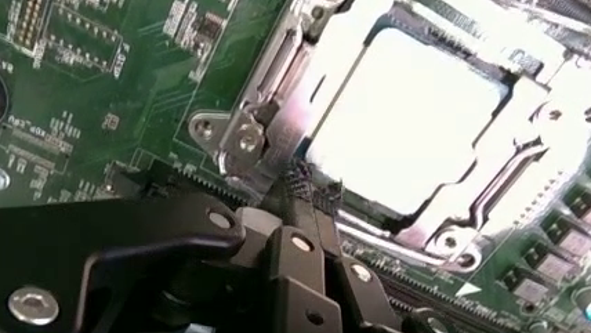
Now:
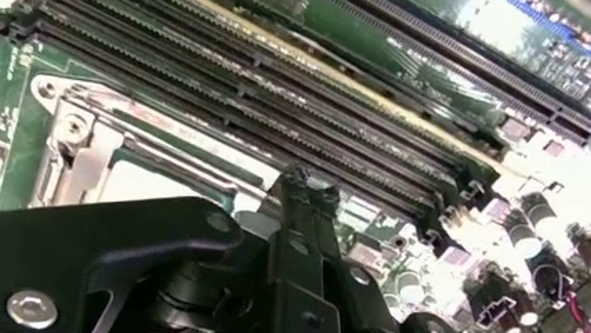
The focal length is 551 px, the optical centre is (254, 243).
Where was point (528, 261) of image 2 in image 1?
out of view
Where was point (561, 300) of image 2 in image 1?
out of view
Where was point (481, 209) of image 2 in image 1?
out of view
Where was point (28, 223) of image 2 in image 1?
on the gripper
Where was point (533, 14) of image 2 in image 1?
out of view
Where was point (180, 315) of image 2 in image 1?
moved
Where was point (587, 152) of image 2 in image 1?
out of view
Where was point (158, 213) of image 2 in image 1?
on the gripper
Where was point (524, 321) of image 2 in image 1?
out of view
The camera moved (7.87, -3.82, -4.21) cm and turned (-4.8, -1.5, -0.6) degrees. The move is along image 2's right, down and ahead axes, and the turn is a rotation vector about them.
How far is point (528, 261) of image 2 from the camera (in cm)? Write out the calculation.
In image 1: out of view, so can't triangulate
Depth ≈ 19.1 cm
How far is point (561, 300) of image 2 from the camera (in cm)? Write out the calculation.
In image 1: out of view, so can't triangulate
Depth ≈ 17.6 cm
